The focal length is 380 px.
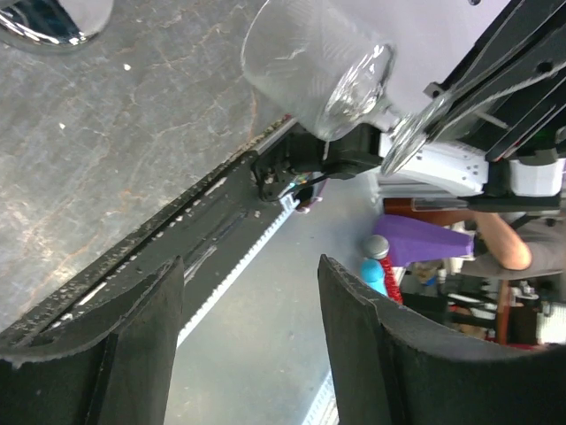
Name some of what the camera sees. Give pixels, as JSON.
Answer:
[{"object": "glass", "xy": [322, 61]}]

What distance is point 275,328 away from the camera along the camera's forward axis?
1.988 feet

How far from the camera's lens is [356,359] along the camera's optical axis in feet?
0.303

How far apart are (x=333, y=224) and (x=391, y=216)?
238 mm

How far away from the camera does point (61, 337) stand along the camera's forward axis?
0.071 meters

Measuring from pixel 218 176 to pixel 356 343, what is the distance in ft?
1.413

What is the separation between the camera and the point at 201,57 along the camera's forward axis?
47.4 centimetres

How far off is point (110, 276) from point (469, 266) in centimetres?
142.7

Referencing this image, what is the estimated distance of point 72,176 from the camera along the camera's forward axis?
1.128 ft

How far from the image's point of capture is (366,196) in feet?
2.898

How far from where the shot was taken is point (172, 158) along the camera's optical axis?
440 mm

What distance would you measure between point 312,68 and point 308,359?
0.586 meters

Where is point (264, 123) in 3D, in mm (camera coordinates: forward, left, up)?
(580, 29, 135)

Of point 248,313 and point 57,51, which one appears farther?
point 248,313

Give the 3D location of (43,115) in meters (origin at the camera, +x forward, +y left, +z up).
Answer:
(0.322, 0.211, 0.086)

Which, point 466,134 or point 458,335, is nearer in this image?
point 458,335

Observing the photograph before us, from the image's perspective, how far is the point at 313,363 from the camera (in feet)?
2.316

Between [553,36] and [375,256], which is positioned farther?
[375,256]
